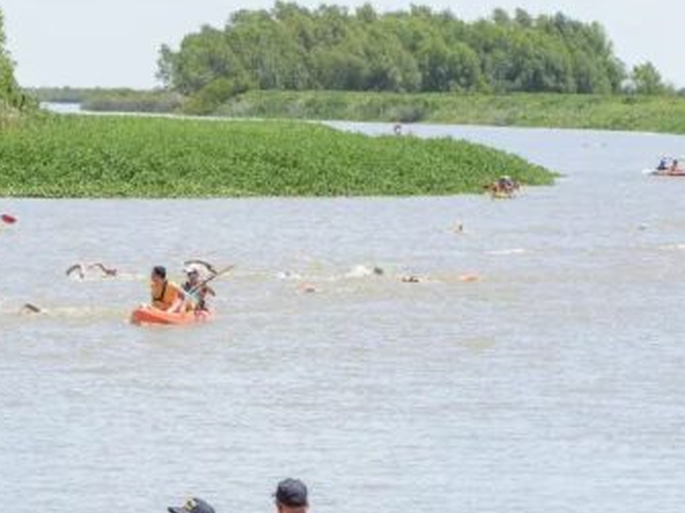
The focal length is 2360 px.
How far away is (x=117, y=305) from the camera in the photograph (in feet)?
154

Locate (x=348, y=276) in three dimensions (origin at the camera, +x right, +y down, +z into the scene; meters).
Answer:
(0.14, 0.47, 54.06)

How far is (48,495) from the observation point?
1002 inches

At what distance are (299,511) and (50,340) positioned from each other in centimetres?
2594

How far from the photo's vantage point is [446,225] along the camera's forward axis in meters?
72.5

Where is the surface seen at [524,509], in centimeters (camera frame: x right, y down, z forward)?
(191, 266, 2484)

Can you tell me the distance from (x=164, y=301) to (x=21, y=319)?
3.52 m

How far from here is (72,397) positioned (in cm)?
3381

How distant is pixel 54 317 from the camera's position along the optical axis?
1749 inches

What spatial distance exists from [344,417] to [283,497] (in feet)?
55.6

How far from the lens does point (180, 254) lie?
60495mm

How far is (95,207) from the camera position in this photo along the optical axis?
7848cm

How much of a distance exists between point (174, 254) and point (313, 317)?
14777 mm

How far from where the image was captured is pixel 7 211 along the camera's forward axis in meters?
74.3

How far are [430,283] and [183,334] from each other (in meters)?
11.9

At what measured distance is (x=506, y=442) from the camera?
98.3ft

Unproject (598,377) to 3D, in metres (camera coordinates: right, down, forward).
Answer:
(3.98, 1.88, 36.88)
